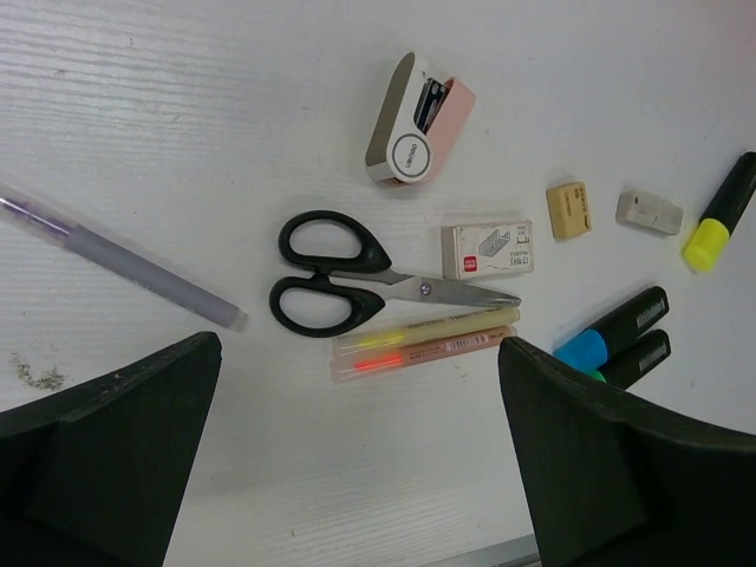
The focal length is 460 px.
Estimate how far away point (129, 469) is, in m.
0.096
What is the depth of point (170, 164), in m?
0.207
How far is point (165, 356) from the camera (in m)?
0.119
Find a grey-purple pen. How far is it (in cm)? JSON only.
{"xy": [40, 221], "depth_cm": 18.9}
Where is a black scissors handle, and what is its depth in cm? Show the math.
Position in the image: (366, 304)
Edges: (271, 291), (362, 322)
Size in the image = sqrt((362 - 271)^2 + (322 - 291)^2) = 96 px
Physical size ≈ 5.1 cm
Depth = focal length * physical size / size in the image = 460 * 5.1 / 96 = 24.4 cm
